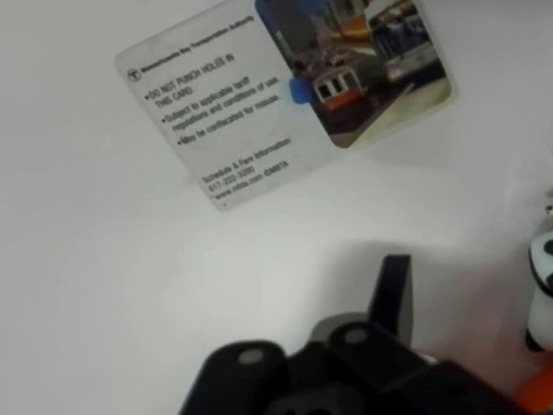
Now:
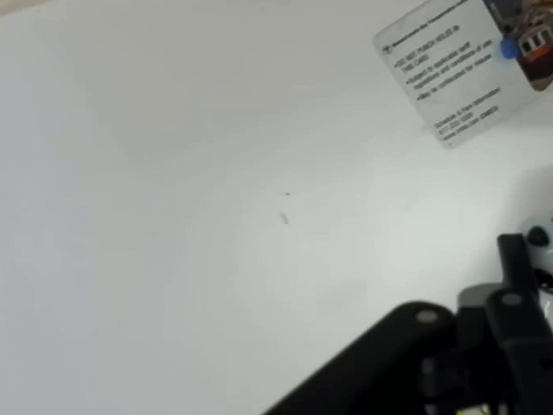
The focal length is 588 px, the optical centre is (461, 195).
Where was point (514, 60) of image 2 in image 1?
[308, 106]
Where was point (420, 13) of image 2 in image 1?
[180, 33]
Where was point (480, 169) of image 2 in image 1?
[266, 240]
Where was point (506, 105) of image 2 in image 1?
[298, 162]
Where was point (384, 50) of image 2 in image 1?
[130, 76]
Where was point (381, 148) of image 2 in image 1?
[129, 202]
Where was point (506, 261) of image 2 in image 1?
on the gripper
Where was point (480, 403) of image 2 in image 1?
on the gripper
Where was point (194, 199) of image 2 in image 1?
out of view
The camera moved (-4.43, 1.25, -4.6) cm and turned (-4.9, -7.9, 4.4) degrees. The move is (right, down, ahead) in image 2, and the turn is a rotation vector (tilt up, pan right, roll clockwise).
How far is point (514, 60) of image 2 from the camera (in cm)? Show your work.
Match in image 1: (308, 106)
Lens distortion: small
Without the rotation = (308, 106) rotated by (4.9, 7.9, -4.4) degrees = (382, 66)
Parallax in x = 382 - 514 = -132 px
Pixels from centre = 382 - 461 = -79 px
Depth = (focal length * move right - pixels from centre * move ahead) / parallax = (588 * (-4.43) - (-79) * (-4.6)) / (-132) = (-2604.84 - 363.4) / (-132) = -2968.24 / (-132) = 22.5 cm
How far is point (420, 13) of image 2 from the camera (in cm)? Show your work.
Match in image 1: (180, 33)
Lens distortion: small
Without the rotation = (180, 33) rotated by (4.9, 7.9, -4.4) degrees = (255, 7)
Parallax in x = 255 - 420 = -165 px
Pixels from centre = 255 - 461 = -206 px
Depth = (focal length * move right - pixels from centre * move ahead) / parallax = (588 * (-4.43) - (-206) * (-4.6)) / (-165) = (-2604.84 - 947.6) / (-165) = -3552.44 / (-165) = 21.5 cm
